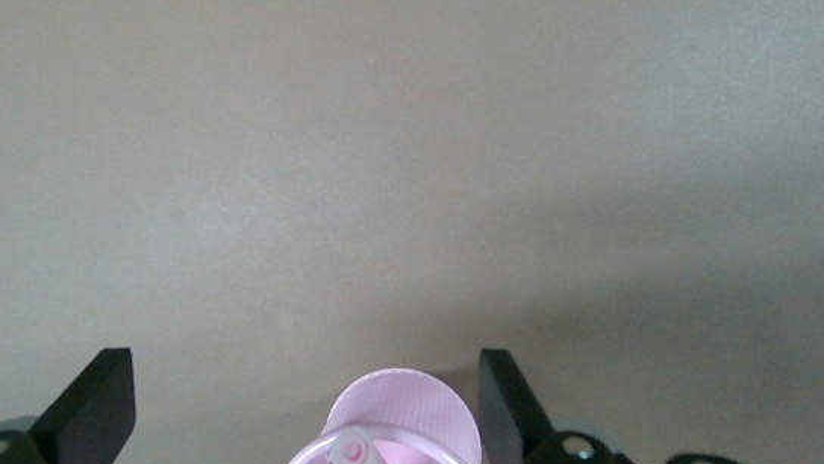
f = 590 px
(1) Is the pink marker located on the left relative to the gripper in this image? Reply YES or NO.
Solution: NO
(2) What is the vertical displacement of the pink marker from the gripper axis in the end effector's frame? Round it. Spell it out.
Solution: Down: five centimetres
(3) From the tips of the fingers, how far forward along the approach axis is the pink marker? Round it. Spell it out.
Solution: Four centimetres
